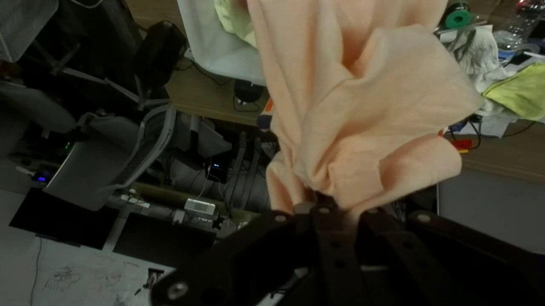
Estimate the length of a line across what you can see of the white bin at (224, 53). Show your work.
True span ≈ 7.8 cm
Edge pixels: (197, 63), (231, 33)
Span in pixels = √((231 - 197)² + (63 - 33)²) = 45 px
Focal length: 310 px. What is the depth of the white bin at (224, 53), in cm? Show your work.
Depth = focal length × true span / span in pixels = 310 × 7.8 / 45 = 53.7 cm
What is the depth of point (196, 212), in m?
2.65
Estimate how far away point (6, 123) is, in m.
2.39
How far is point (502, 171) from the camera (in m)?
1.22
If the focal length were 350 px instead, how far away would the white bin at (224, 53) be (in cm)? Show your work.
Depth = focal length × true span / span in pixels = 350 × 7.8 / 45 = 60.7 cm
